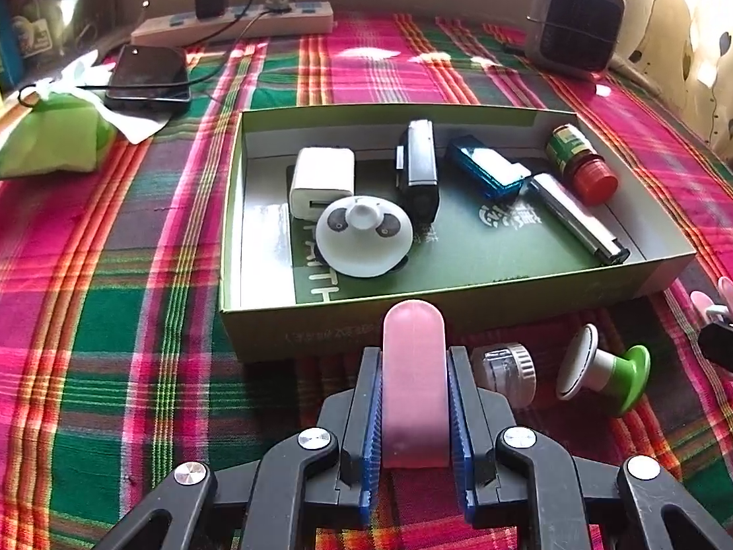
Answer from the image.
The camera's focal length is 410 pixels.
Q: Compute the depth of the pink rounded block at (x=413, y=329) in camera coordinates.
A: 11.5 centimetres
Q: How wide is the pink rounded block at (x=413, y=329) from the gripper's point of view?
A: 1.7 centimetres
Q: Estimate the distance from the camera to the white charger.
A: 20.8 centimetres
